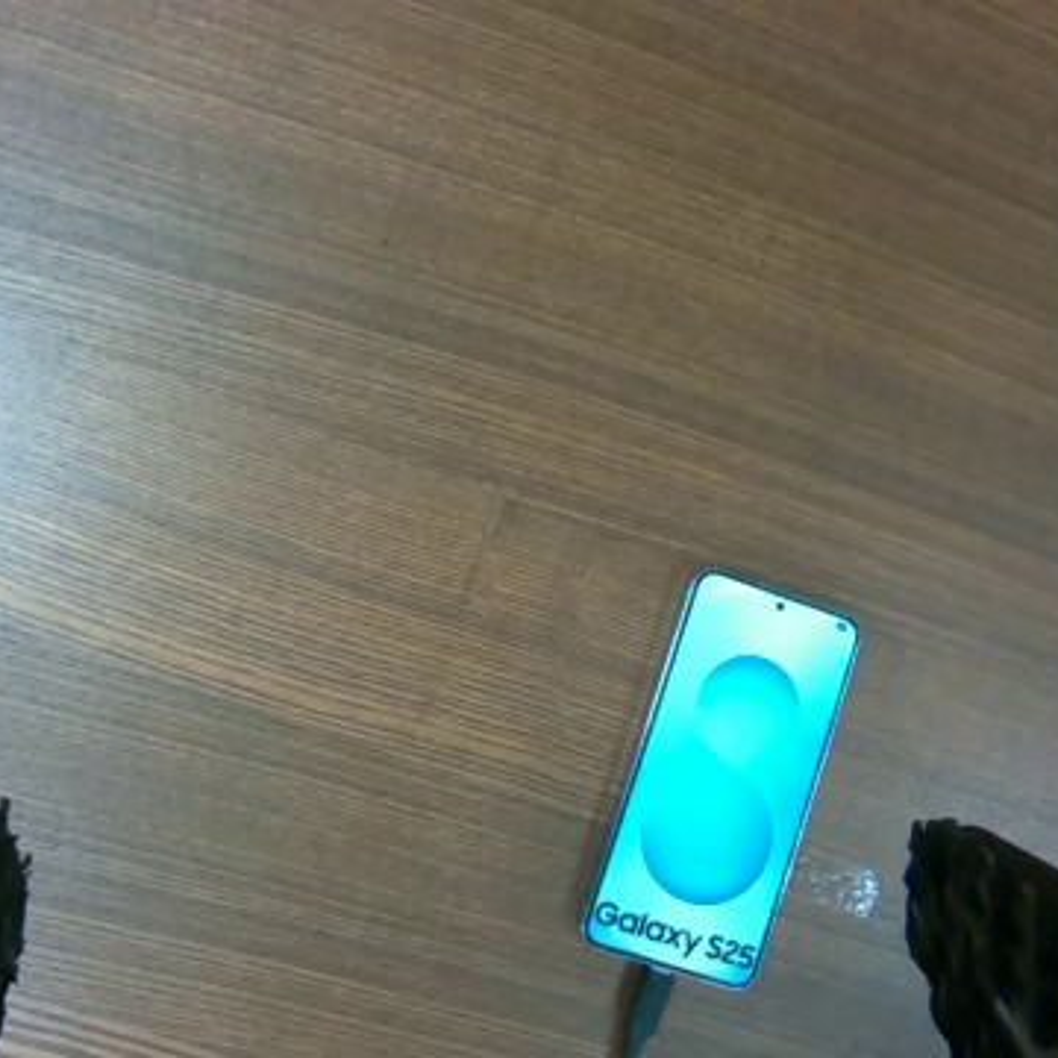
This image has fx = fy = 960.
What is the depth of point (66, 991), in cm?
32.9
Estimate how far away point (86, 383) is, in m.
0.341
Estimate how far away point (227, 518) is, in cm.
34.6
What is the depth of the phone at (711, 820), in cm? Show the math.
True size ~ 14.6 cm
Edges: (665, 966), (784, 593)
Size in pixels = sqrt((784 - 665)**2 + (966 - 593)**2) = 392 px
Distance from the camera = focal length * true size / size in pixels = 960 * 14.6 / 392 = 35.8 cm
